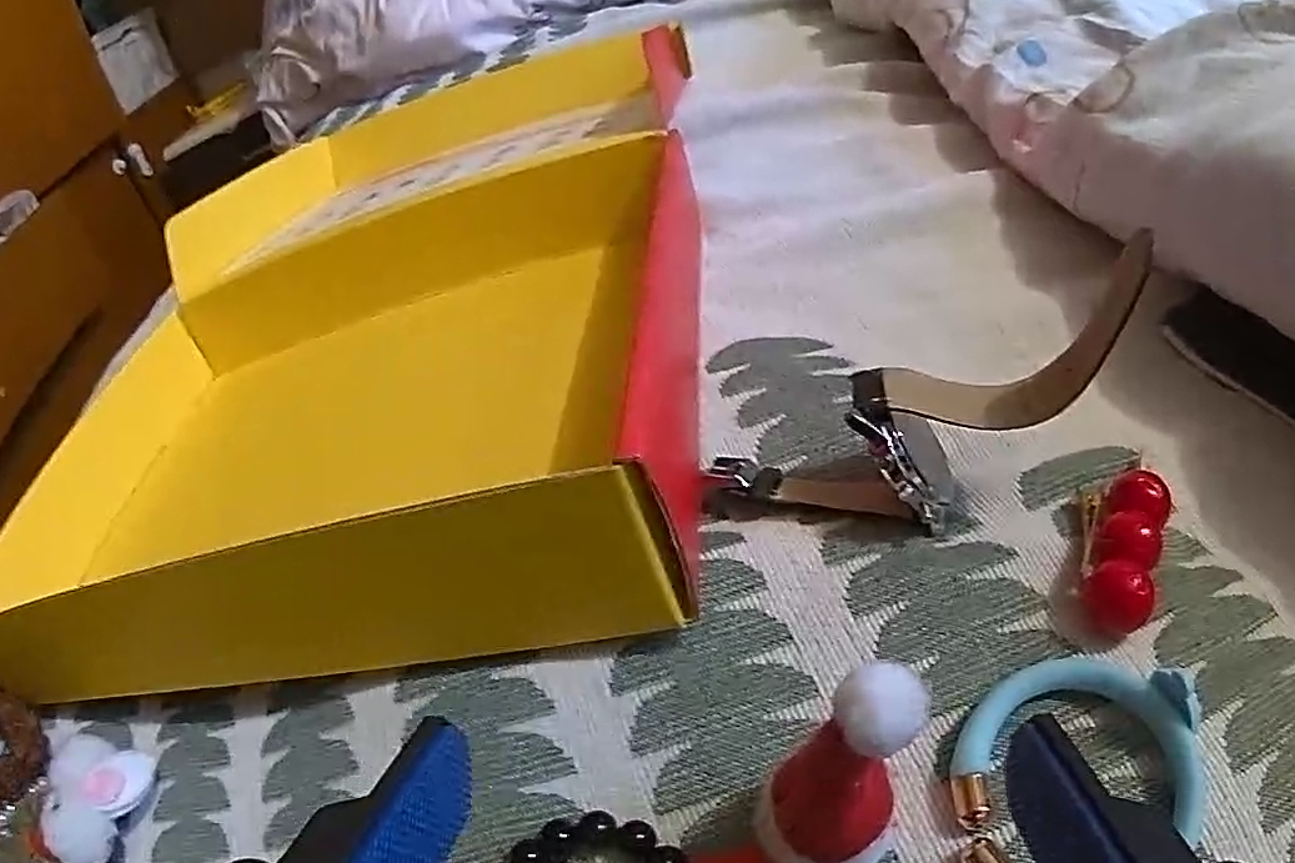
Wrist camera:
1. For the quickest grab of the white pompom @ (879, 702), should the gripper parked at the right or left edge of the picture be used?
Right.
2. Pushed sideways the short way to the frame's border, which border does the white pompom hit, left or right?
Right.
